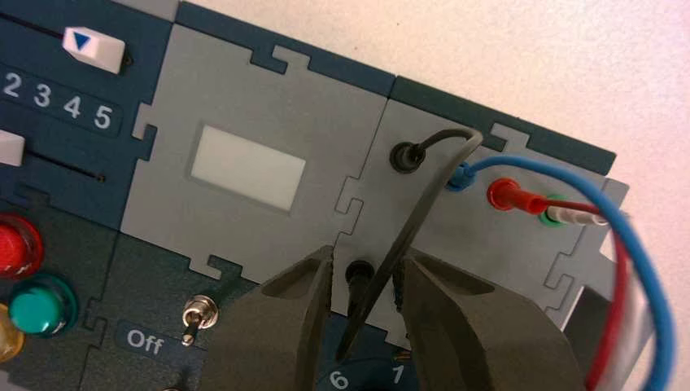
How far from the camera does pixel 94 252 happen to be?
16.1cm

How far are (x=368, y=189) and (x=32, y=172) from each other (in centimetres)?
15.4

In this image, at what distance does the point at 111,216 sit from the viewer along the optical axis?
0.519 feet

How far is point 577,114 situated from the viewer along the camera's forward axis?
0.227 metres

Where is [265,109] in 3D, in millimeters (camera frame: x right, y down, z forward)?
(-34, -36, 149)

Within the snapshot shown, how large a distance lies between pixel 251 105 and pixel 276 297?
0.092 metres

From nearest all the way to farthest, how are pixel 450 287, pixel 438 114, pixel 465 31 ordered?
pixel 450 287 → pixel 438 114 → pixel 465 31

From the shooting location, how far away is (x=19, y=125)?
0.509 ft

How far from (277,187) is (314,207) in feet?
0.060

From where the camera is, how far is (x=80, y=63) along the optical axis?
15.0cm

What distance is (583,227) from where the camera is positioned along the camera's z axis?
15.0cm

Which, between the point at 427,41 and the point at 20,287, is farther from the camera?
the point at 427,41

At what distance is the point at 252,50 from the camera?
0.479 ft

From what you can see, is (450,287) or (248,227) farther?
(248,227)

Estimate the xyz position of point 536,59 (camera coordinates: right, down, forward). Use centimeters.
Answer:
(12.6, -8.8, 22.4)

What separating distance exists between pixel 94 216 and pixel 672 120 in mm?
341

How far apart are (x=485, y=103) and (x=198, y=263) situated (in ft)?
0.653

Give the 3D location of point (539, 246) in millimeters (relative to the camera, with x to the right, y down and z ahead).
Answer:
(87, 23, 152)

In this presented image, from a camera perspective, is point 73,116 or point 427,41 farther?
point 427,41

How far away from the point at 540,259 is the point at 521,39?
0.491ft

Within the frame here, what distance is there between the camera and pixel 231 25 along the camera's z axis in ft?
0.473

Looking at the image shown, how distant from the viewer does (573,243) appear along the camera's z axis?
151mm

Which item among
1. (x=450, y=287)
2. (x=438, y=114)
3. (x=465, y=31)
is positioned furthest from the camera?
(x=465, y=31)
